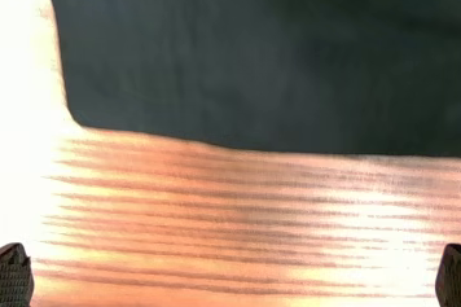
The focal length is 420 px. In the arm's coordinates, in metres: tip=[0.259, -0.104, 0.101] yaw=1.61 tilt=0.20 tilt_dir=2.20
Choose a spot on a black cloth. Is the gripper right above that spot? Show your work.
Black cloth: at (312, 17)
Where the gripper would land: (195, 106)
Offset right in the picture ≈ 0.056 m
Offset up in the picture ≈ 0.041 m
Picture right, in the arm's axes = (cos(yaw), sin(yaw)) = (cos(1.61), sin(1.61)) = (-0.039, 0.999)
Picture up, in the arm's axes = (-sin(yaw), cos(yaw)) = (-0.999, -0.039)
Move = offset right × picture right + offset up × picture up = 0.056 × (-0.039, 0.999) + 0.041 × (-0.999, -0.039) = (-0.043, 0.054) m
Target = tip + move = (0.259, -0.104) + (-0.043, 0.054) = (0.216, -0.050) m
Distance to move = √((-0.043)² + 0.054²) = 0.069 m
Lined up (within 0.02 m)? 0.069 ≥ 0.02, so no
